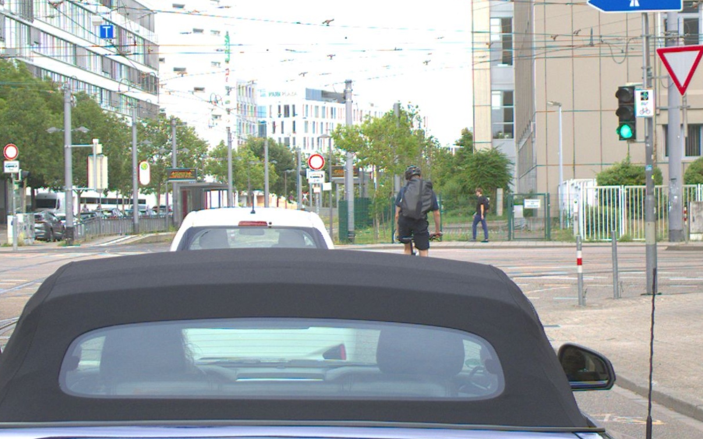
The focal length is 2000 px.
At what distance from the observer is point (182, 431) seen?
4.17 m

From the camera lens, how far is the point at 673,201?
7383cm

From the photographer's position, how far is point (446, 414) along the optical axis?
4467 mm

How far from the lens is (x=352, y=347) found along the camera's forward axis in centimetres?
458

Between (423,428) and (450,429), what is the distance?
0.41 ft

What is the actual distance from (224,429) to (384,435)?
0.34 meters

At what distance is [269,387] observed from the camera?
21.0 ft

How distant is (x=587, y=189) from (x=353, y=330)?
75578 millimetres

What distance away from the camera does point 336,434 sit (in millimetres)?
4168

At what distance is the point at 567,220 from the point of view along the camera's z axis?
235 ft

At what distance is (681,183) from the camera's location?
228ft

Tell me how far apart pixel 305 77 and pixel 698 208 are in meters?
14.4

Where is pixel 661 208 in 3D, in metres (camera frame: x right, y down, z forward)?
(11.45, -0.40, 73.91)

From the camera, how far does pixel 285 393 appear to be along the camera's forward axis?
6.31 m

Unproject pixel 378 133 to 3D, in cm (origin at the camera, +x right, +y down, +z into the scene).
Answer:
(105, -329, 7703)

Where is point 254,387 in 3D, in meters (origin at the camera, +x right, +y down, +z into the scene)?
(-0.32, 0.54, 6.50)
